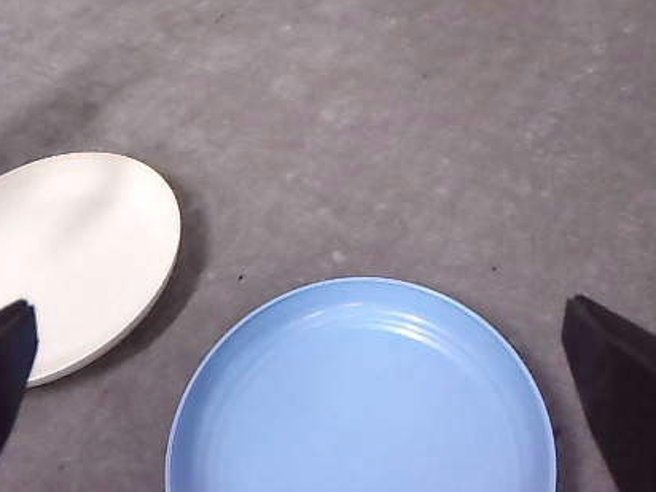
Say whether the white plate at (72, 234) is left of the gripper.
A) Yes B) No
A) Yes
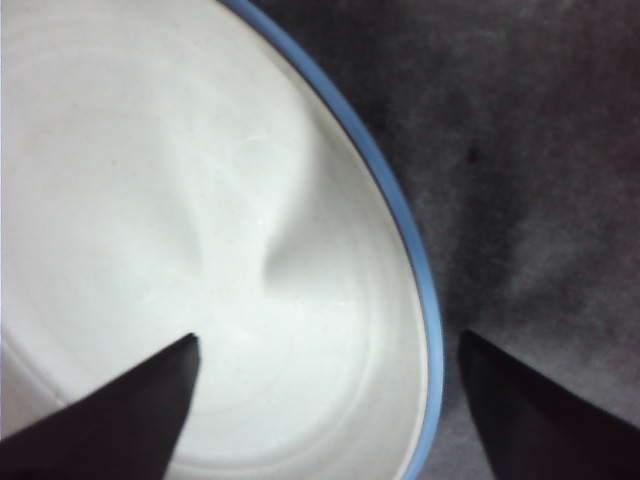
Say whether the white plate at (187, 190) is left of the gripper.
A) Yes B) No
A) Yes
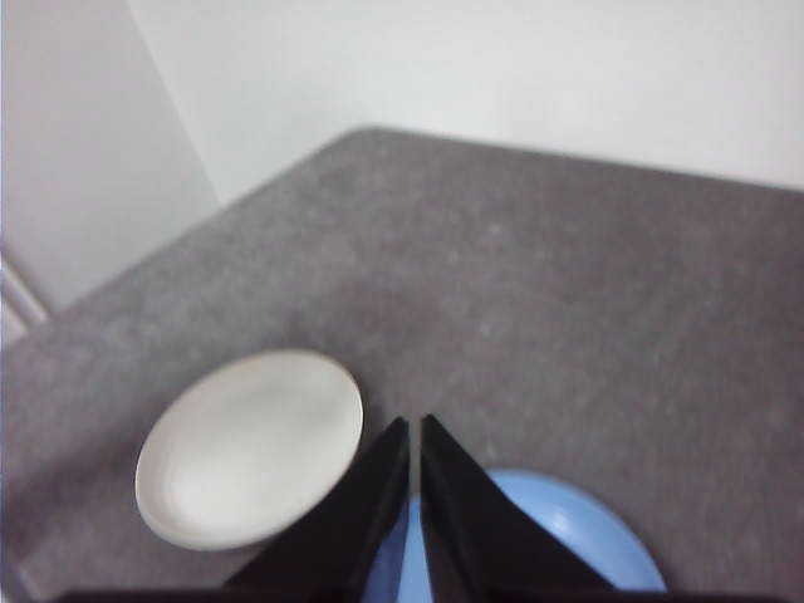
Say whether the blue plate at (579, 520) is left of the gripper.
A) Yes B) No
B) No
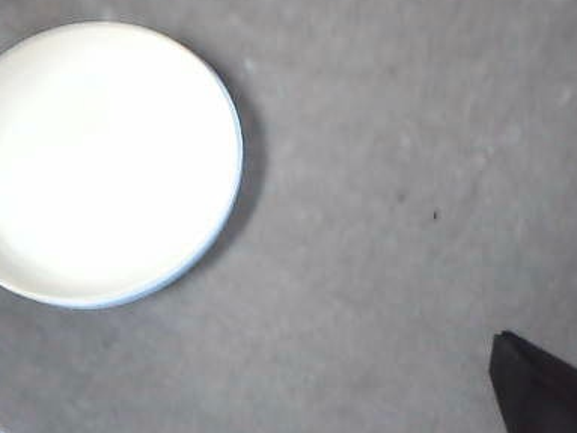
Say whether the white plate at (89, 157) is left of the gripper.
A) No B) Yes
B) Yes
